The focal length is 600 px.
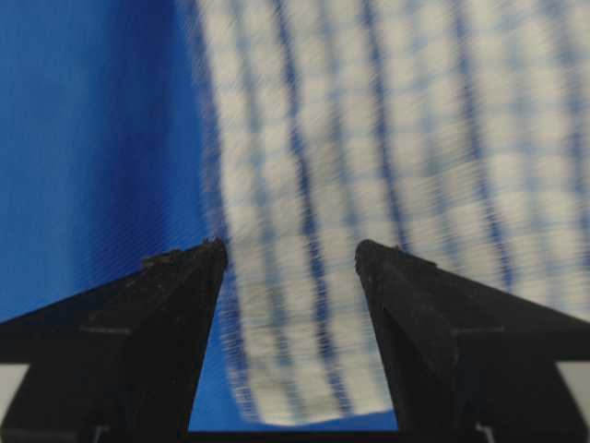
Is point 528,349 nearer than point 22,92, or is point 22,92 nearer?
point 528,349

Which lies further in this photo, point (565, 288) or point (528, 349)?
point (565, 288)

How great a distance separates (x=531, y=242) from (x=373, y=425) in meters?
0.073

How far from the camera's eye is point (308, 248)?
6.96 inches

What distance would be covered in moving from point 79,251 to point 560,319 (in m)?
0.141

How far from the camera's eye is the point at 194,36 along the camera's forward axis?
17.0 centimetres

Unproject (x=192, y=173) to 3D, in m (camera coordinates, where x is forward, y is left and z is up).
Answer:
(0.177, 0.029, 0.017)

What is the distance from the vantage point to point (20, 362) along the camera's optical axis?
0.251ft

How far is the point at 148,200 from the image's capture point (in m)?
0.179

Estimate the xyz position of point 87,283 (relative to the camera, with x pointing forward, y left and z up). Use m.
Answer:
(0.184, 0.063, -0.016)

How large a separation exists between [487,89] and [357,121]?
36mm

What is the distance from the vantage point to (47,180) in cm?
18.1

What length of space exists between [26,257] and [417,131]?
12.3 centimetres

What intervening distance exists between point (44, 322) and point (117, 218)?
3.72 inches

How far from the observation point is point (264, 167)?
174 millimetres

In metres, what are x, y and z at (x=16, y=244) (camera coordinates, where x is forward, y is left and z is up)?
(0.184, 0.085, -0.004)

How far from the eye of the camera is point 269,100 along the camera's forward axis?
17.1 cm

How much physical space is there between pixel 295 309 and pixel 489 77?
8.6 centimetres

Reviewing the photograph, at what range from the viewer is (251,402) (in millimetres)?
186

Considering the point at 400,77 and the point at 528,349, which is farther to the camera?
the point at 400,77

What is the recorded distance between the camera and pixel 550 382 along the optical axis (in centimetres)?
7.3
